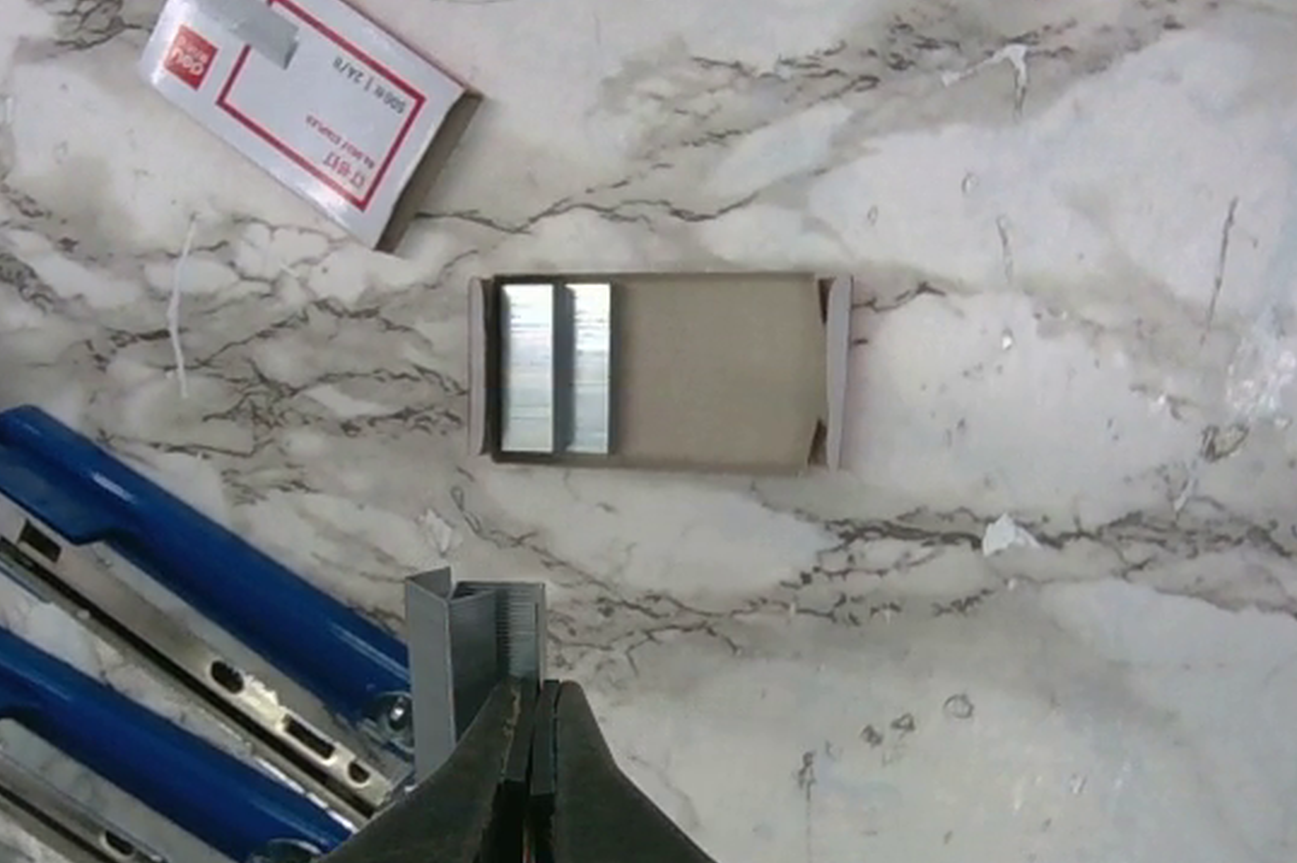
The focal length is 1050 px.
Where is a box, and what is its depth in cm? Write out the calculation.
Position in the image: (644, 370)
Edges: (468, 372), (847, 372)
Apparent span = 847 - 468 = 379 px
Physical span ≈ 7.8 cm
Depth = focal length × physical span / apparent span = 1050 × 7.8 / 379 = 21.6 cm
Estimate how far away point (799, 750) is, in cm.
23.2
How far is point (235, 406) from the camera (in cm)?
25.1
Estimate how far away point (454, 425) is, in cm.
23.8
